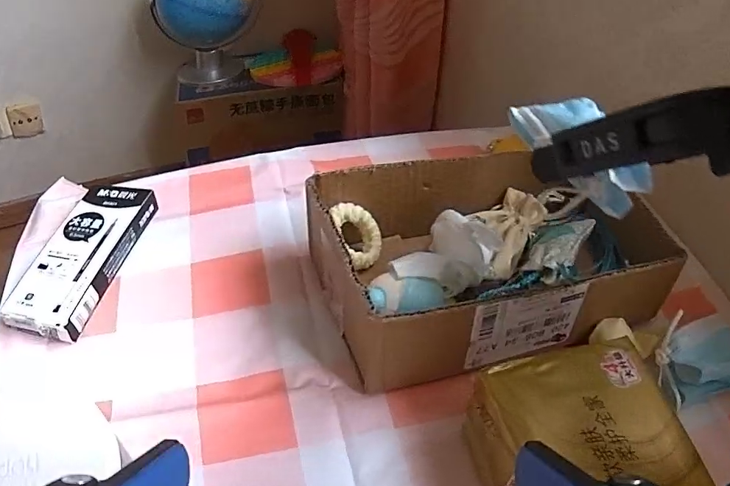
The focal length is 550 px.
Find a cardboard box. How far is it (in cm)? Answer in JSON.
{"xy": [393, 349], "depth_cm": 29.8}
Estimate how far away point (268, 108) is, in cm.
103.8
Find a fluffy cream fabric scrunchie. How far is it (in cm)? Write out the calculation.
Pixel: (360, 213)
Opposite edges: (345, 202), (374, 263)
Size in the image = sqrt((374 - 345)^2 + (263 - 202)^2) = 68 px
Actual size: about 4.8 cm
Depth = focal length * actual size / size in the image = 550 * 4.8 / 68 = 38.8 cm
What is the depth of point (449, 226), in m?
0.353
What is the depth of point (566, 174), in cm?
18.4
